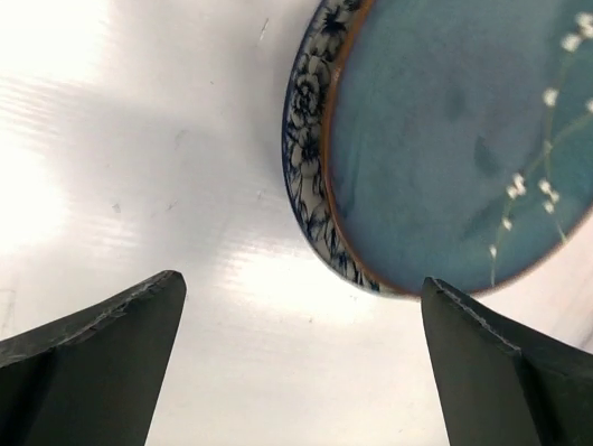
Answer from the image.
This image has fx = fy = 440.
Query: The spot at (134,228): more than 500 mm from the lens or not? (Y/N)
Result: N.
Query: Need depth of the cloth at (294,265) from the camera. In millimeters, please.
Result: I can't see the cloth here.
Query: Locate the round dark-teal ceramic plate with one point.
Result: (462,119)
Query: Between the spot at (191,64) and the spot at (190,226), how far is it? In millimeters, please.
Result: It comes to 87 mm.
